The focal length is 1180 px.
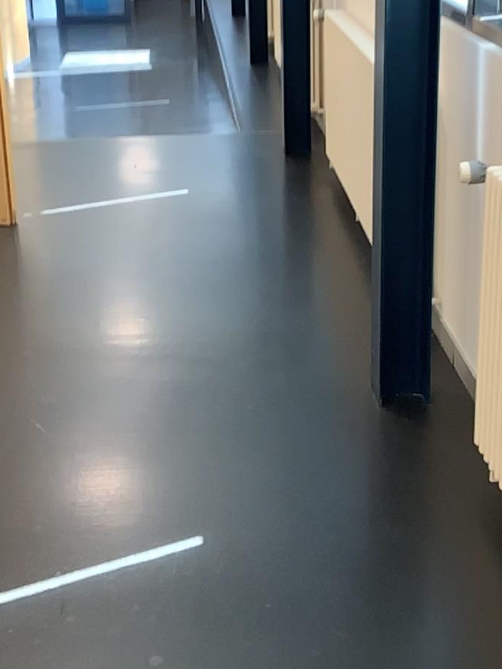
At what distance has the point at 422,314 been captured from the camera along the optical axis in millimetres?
3834

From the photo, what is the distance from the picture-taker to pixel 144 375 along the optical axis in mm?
3782

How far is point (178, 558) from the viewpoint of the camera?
9.26ft

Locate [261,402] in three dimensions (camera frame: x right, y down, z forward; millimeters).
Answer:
(31, 206, 3590)

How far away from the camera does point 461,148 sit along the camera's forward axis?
3.53 meters

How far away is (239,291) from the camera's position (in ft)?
14.6

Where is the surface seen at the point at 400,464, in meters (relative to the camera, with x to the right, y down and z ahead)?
(0.40, 0.35, 3.23)

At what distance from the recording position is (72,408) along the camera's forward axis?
358 cm

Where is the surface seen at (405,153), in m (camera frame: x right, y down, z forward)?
(0.51, -0.60, 3.86)

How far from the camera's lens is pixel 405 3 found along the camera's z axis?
385 cm

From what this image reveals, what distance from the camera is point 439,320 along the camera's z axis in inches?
157

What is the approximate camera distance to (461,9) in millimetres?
3094
